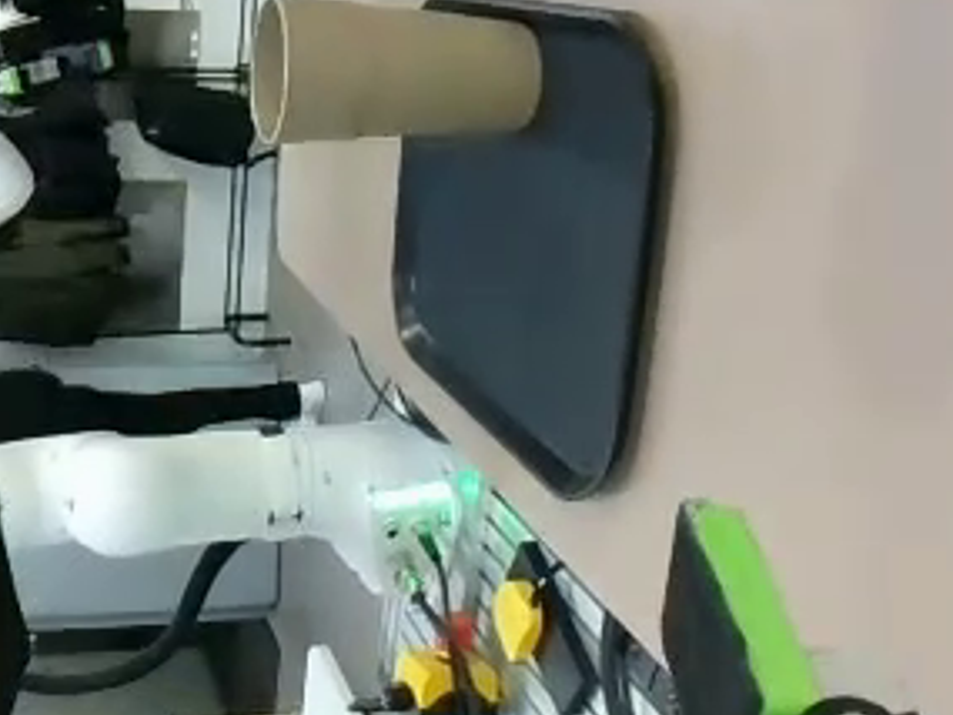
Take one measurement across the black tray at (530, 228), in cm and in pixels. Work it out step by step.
Actual span ≈ 26.5 cm
Opposite edges: (502, 442), (555, 7)
Apparent span = √((555 - 502)² + (442 - 7)²) = 438 px
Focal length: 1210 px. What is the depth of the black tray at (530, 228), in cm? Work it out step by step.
Distance from the camera = focal length × actual span / apparent span = 1210 × 26.5 / 438 = 73.2 cm
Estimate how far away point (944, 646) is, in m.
0.374
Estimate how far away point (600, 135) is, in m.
0.629
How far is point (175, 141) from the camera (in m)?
4.260
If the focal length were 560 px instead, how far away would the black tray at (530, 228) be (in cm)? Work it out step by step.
Distance from the camera = focal length × actual span / apparent span = 560 × 26.5 / 438 = 33.9 cm
